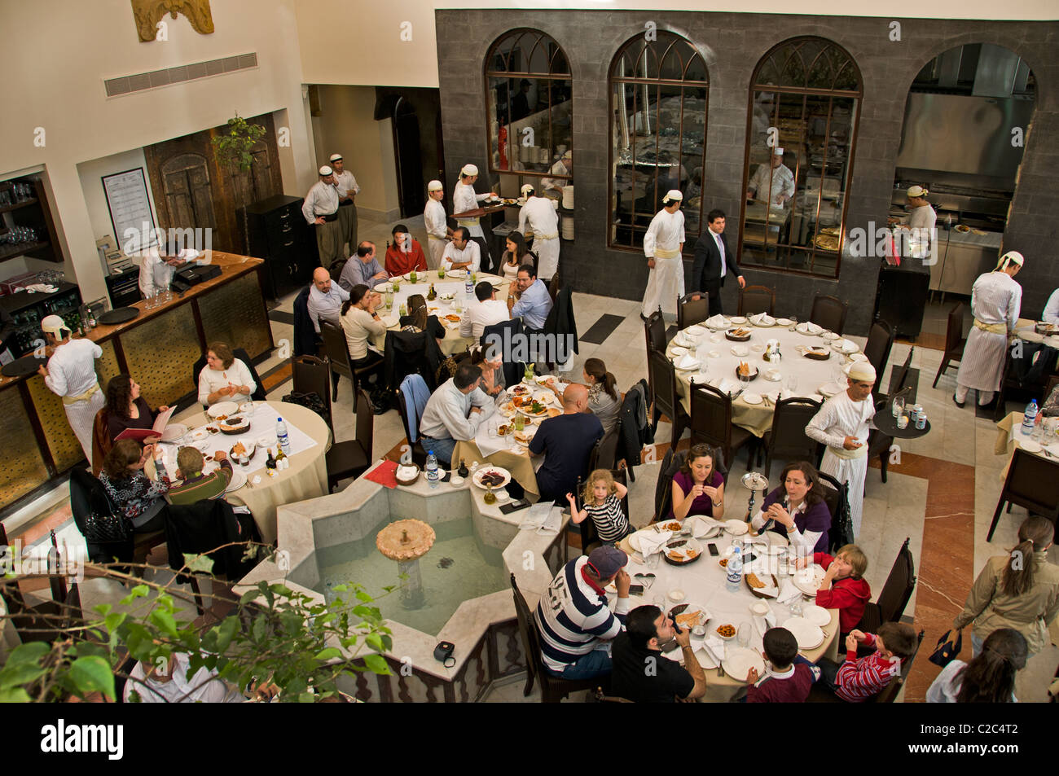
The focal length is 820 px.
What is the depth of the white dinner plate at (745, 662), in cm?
461.3
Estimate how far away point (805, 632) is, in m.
4.78
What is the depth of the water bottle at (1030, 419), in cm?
680.1
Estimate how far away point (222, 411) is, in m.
7.18
